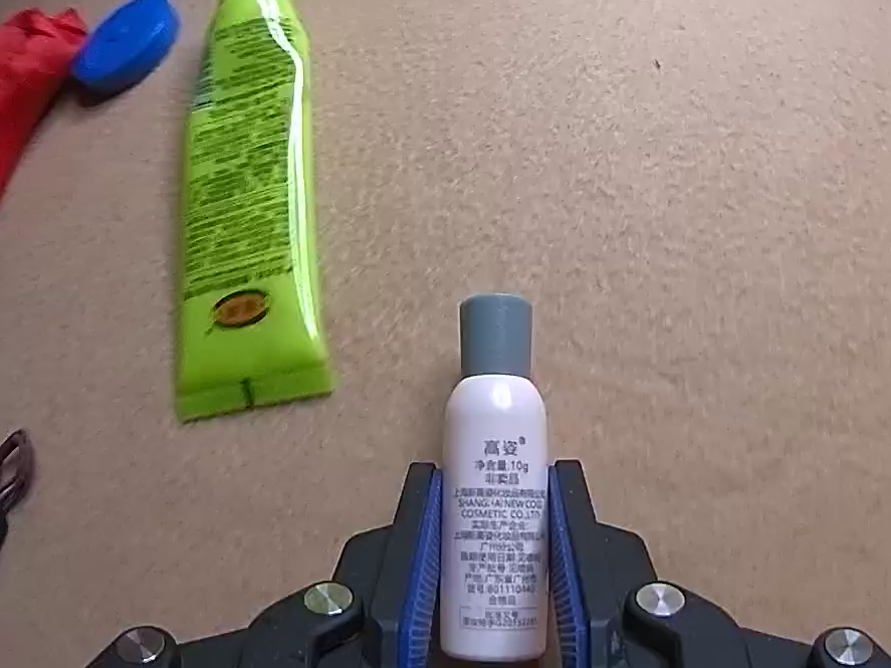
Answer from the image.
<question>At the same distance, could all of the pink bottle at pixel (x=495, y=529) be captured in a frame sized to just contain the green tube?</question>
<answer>yes</answer>
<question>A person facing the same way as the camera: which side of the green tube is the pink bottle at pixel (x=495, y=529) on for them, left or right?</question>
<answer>right</answer>
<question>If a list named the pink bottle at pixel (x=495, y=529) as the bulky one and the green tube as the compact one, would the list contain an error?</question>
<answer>yes</answer>
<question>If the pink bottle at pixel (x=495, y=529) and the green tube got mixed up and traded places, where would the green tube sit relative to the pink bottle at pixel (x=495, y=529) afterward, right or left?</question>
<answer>right</answer>
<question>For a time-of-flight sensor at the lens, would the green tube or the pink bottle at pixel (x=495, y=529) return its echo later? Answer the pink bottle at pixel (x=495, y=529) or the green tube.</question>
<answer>the green tube</answer>
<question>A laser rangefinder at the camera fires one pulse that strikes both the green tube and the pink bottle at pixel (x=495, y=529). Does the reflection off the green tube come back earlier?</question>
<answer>no</answer>
